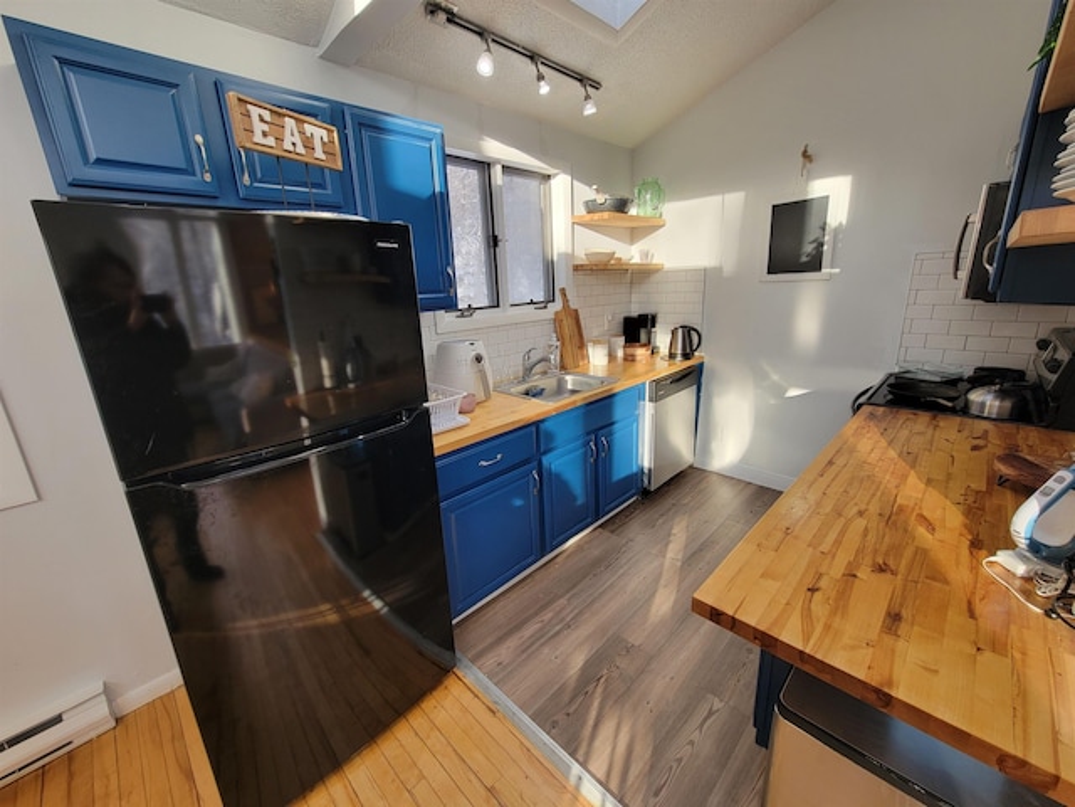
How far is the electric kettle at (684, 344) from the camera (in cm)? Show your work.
Endpoints: (684, 324), (684, 360)
Physical span ≈ 25.5 cm
Span in the image = 360 - 324 = 36 px
Focal length ≈ 440 px
Depth = focal length · physical span / span in the image = 440 · 25.5 / 36 = 311.7 cm
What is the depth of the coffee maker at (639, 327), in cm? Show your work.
Endpoints: (622, 326), (655, 326)
Physical span ≈ 24.5 cm
Span in the image = 655 - 622 = 33 px
Depth = focal length · physical span / span in the image = 440 · 24.5 / 33 = 326.7 cm
